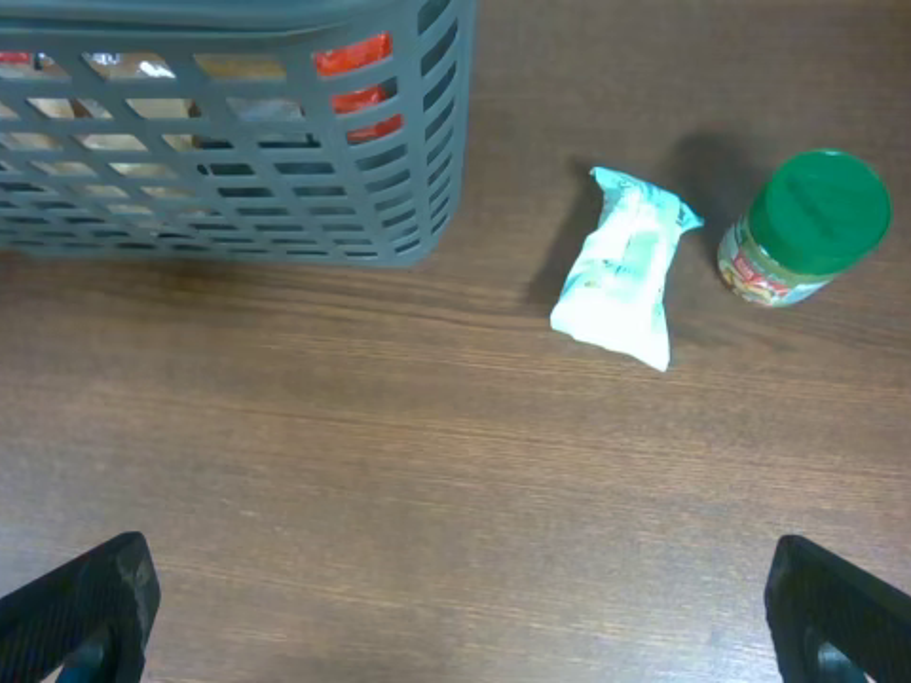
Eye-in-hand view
Give the coordinates of the white pouch relative to where the fingertips meet when the gripper is closed, in millimetres, camera axes x right, y down, z forward. 88, -51, 274
What are the components, in millimetres, of the vector that starts at the fingertips and ends at the green-lidded jar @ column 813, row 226? Use camera axes x right, y down, z forward. 188, -96, 233
